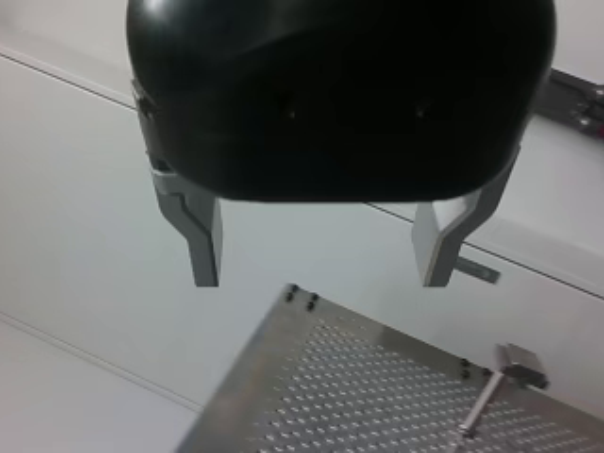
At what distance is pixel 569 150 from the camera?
1312 millimetres

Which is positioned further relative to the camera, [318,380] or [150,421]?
[150,421]

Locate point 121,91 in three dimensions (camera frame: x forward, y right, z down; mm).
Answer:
(1258, -396, -297)

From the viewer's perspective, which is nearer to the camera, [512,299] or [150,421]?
[512,299]

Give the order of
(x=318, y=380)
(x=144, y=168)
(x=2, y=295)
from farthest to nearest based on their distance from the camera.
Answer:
1. (x=2, y=295)
2. (x=144, y=168)
3. (x=318, y=380)

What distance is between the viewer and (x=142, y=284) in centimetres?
137.3

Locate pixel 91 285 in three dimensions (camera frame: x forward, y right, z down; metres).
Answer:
(1.407, -0.524, 0.148)

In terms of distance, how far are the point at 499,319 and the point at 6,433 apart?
1068 millimetres

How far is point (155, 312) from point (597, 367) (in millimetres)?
983

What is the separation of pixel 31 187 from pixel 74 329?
1.240ft

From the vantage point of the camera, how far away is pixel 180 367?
1423 millimetres

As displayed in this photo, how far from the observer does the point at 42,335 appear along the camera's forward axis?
1.487m

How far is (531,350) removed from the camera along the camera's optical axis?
121.0 centimetres

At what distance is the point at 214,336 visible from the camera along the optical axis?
1.374 metres

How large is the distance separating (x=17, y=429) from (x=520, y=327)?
42.83 inches

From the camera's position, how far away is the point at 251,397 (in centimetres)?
53.8

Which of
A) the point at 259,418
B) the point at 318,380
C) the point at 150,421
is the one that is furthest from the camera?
the point at 150,421

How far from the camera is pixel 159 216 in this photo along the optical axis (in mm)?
1308

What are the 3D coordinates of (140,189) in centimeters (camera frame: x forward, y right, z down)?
(129.8, -36.8, -8.4)

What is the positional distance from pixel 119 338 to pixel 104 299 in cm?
11.2

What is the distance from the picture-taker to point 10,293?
147.0cm

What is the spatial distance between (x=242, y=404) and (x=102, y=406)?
0.975 m
